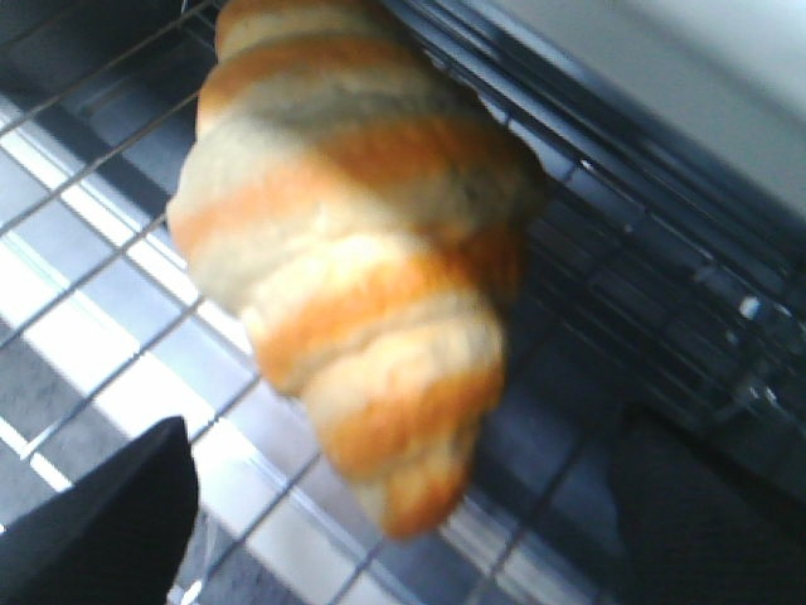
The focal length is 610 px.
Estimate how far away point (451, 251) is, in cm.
13.9
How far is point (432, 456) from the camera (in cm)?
13.1
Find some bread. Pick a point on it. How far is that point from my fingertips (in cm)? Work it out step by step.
Where the fingertips would meet: pixel (411, 456), depth ≈ 11.7 cm
Bread: pixel (354, 277), depth ≈ 12.7 cm
Forward = object depth - fingertip depth = 12.7 - 11.7 = 1.0 cm
Right of the fingertips ≈ -1.2 cm
Down from the fingertips ≈ -3.4 cm
Distance = √(forward² + right² + down²) = √(1.0² + (-1.2)² + (-3.4)²) = 3.7 cm
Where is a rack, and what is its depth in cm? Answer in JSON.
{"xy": [112, 314], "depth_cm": 18.4}
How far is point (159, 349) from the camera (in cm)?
18.3
